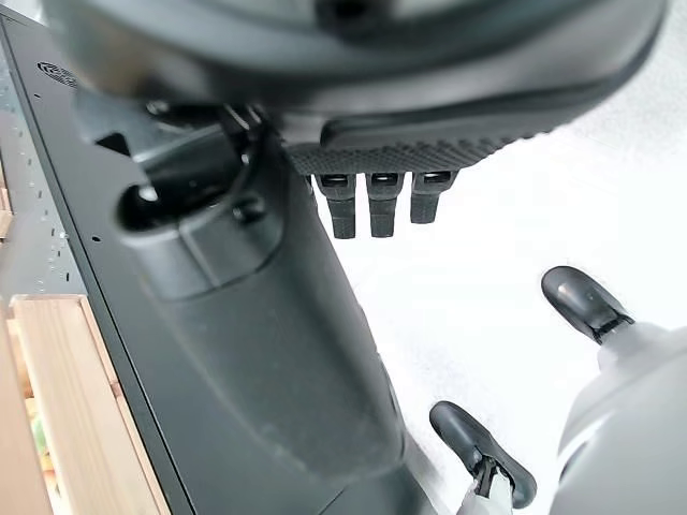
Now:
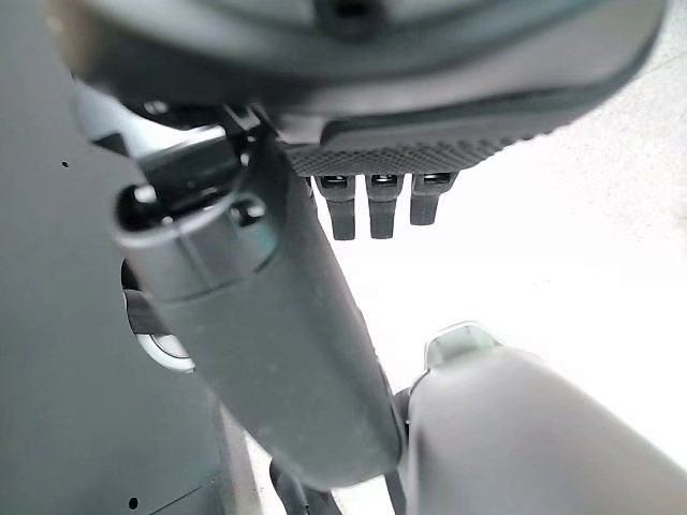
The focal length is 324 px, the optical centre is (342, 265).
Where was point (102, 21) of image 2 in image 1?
on the gripper
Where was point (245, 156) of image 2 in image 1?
on the gripper
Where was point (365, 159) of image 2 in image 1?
on the gripper
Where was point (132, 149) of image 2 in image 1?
on the gripper
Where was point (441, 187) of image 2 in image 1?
on the gripper
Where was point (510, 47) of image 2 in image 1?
on the gripper
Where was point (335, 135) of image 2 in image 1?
on the gripper
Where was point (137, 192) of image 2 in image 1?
on the gripper
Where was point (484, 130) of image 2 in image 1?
on the gripper
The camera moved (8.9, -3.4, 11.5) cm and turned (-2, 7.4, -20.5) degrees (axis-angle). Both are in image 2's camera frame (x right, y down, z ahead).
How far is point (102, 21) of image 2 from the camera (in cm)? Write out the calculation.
Match in image 1: it moves with the camera, so can't triangulate
Estimated depth ≈ 4.3 cm
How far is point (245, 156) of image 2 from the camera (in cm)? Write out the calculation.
Match in image 1: it moves with the camera, so can't triangulate
Estimated depth ≈ 5.7 cm
